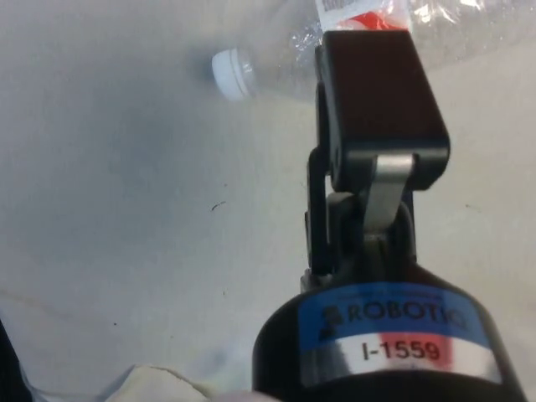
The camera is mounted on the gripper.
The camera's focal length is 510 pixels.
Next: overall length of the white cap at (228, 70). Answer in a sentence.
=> That's around 3.2 centimeters.
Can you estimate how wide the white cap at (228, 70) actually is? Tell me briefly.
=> Roughly 1.9 centimeters.
